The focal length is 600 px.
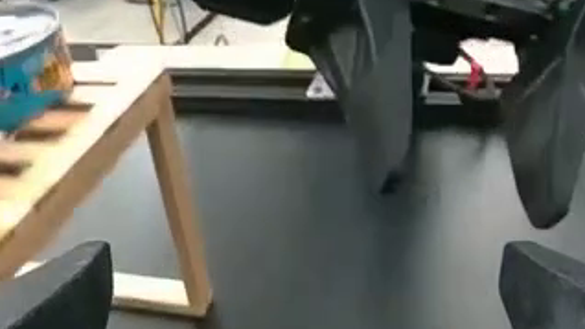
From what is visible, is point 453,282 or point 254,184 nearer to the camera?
point 453,282

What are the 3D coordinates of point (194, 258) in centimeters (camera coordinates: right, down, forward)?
(-6.1, 5.7, 36.2)

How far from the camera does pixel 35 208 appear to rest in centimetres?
21.1

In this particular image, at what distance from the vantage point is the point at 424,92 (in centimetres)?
58.1

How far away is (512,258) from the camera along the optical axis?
4.20 inches

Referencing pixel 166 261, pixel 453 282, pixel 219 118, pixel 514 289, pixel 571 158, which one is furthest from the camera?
pixel 219 118

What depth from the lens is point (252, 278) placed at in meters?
0.411

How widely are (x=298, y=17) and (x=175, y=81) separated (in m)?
0.504

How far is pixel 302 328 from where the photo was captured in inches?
14.59

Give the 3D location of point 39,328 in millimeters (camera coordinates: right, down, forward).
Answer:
(-33, 21, 75)

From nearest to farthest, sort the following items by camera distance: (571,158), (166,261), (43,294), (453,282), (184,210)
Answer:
(43,294)
(571,158)
(184,210)
(453,282)
(166,261)

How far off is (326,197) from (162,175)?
0.607 feet

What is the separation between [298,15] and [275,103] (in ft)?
1.355

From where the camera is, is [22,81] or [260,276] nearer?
[22,81]

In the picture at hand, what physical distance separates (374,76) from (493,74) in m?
0.479

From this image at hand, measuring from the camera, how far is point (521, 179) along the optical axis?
7.21 inches

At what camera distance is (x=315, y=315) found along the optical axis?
379mm

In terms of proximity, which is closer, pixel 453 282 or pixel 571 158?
pixel 571 158

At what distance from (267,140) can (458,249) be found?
0.219m

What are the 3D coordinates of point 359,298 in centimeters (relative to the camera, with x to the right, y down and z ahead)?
(4.3, 8.6, 38.8)

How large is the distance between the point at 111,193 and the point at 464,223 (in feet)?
0.966

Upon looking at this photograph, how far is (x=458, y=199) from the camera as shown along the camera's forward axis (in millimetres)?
465

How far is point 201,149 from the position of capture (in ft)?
1.847
